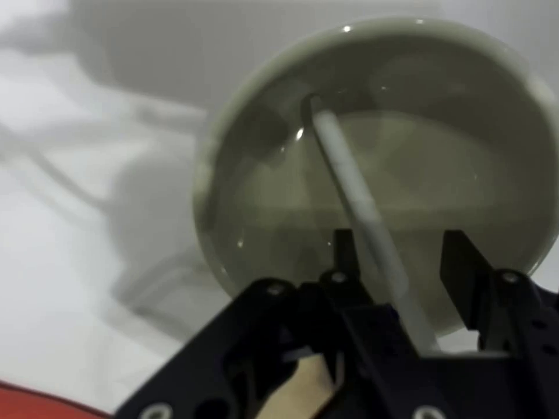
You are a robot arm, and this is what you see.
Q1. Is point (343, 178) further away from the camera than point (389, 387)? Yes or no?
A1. Yes.

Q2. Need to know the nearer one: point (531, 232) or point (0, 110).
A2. Closer: point (531, 232)

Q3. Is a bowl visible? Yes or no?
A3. Yes.

